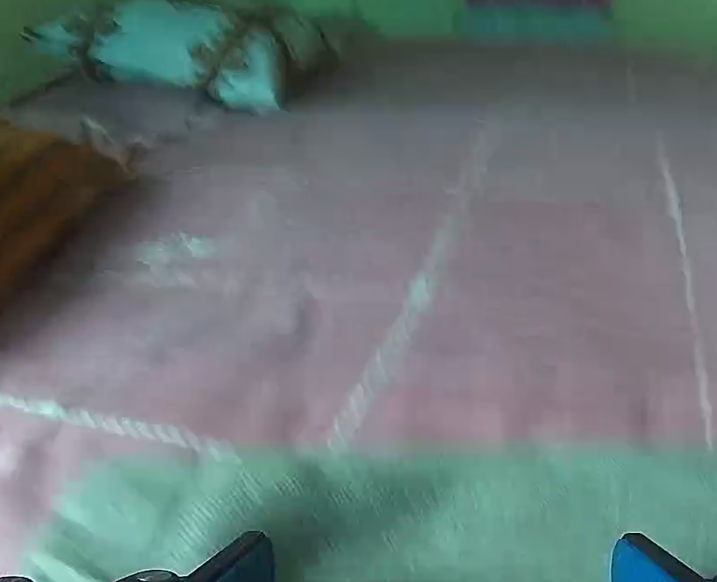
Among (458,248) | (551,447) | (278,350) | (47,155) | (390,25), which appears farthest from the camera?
(390,25)

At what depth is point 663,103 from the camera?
0.717 m

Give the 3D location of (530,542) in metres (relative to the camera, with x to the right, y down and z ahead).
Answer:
(0.051, 0.076, 0.184)

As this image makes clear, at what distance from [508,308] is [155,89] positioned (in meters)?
0.609

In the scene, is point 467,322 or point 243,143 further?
point 243,143

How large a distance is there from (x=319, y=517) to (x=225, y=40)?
704 mm

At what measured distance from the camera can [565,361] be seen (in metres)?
0.293

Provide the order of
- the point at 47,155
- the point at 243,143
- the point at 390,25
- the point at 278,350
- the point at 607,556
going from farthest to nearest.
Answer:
the point at 390,25
the point at 243,143
the point at 47,155
the point at 278,350
the point at 607,556

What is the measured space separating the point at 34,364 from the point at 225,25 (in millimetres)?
579

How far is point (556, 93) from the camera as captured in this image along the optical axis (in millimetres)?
759

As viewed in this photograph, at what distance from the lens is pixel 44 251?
1.547 feet

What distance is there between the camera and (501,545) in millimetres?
185

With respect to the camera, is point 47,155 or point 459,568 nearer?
point 459,568

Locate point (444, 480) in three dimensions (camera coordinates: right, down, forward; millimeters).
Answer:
(28, 63, 210)

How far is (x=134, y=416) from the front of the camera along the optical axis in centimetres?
28.7

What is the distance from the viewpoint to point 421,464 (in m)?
0.224

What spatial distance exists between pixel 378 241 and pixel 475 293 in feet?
0.283

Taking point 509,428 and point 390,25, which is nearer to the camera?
point 509,428

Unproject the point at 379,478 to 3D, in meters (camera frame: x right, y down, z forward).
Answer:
(0.006, 0.062, 0.213)

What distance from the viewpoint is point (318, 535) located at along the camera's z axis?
0.640 ft

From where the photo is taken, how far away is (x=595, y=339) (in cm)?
30.5

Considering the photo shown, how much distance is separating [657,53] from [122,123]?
0.976 metres

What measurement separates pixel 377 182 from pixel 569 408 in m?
0.279
